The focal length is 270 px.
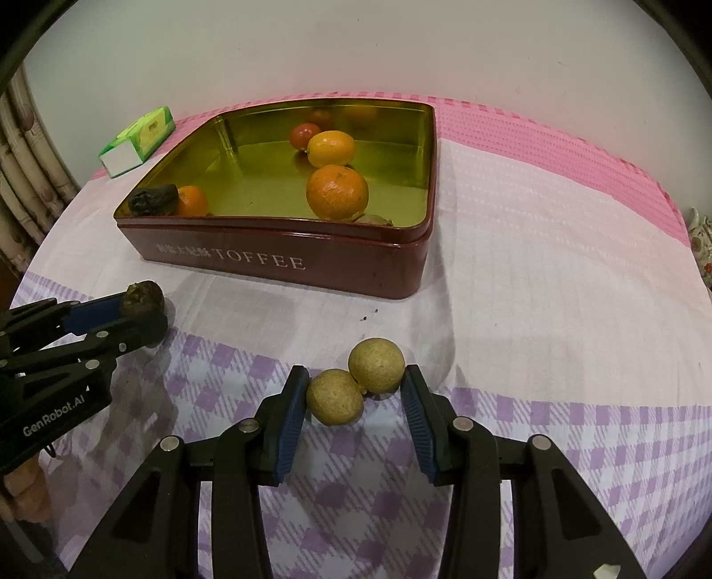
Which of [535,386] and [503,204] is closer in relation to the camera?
[535,386]

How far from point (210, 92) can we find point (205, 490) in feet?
1.898

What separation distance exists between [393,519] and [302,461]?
49 millimetres

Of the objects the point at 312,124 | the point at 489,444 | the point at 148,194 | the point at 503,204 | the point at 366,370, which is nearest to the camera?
the point at 489,444

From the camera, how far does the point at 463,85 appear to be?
0.281 m

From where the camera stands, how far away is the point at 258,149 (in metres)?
0.253

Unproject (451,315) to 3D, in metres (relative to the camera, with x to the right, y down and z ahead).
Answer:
(0.049, 0.007, 0.132)

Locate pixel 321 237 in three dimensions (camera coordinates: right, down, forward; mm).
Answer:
(-14, -29, 118)

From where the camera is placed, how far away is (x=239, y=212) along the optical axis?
0.650 ft

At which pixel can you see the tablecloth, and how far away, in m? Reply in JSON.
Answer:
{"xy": [556, 267], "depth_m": 0.153}

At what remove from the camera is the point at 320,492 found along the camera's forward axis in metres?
0.101

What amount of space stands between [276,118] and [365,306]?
0.225 meters

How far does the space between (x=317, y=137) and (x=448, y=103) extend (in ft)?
0.799

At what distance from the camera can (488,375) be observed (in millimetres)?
122

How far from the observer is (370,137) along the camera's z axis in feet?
0.763

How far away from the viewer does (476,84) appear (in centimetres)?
27.2

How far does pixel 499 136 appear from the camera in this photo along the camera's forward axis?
0.251 metres

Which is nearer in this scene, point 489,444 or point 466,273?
point 489,444
